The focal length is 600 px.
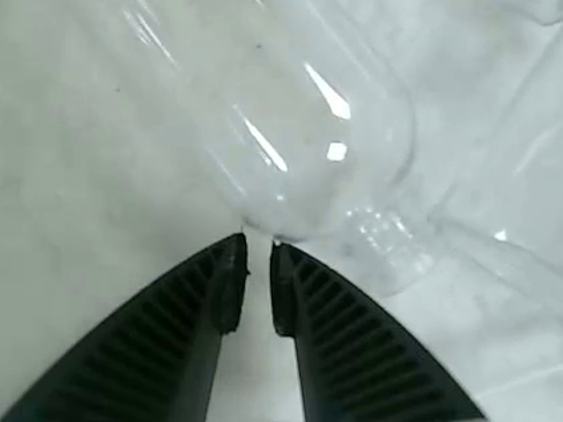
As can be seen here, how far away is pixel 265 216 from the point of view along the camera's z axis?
0.143m

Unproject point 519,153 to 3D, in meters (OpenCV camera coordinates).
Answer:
(0.057, -0.014, 0.143)

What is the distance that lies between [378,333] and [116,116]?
8.2 centimetres

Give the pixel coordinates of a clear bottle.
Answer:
(253, 96)

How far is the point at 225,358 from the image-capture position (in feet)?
0.468

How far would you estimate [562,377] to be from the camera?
0.461ft

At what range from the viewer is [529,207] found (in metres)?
0.142

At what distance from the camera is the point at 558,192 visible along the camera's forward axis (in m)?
0.142

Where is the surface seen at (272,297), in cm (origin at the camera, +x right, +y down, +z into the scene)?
(-0.2, 1.9, 13.2)

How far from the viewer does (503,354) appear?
14.1cm

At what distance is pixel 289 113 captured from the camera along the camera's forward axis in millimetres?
144

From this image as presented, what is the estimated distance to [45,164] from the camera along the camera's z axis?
14.4cm

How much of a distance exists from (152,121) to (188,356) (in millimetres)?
66

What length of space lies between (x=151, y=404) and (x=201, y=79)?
83 mm

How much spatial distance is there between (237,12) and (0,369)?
3.98 inches
